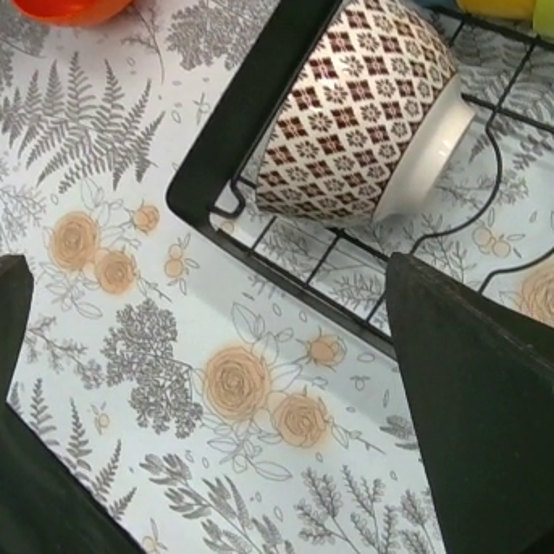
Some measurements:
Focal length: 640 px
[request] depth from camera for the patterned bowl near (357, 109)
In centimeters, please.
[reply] 23.8
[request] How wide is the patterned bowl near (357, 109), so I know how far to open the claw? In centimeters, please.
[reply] 7.0
